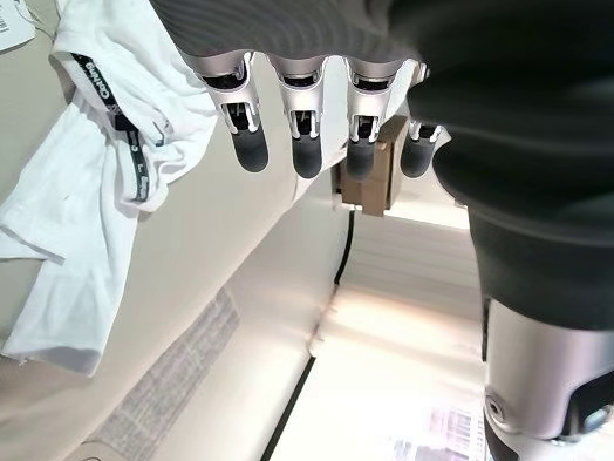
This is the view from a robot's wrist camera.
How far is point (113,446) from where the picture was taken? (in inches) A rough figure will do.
About 40 inches.

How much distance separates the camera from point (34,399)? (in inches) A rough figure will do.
About 15 inches.

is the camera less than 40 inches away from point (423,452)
No.

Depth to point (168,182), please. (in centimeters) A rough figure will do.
About 41 centimeters.

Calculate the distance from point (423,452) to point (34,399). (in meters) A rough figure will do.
About 2.23 meters.

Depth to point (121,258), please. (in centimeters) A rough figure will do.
About 37 centimeters.

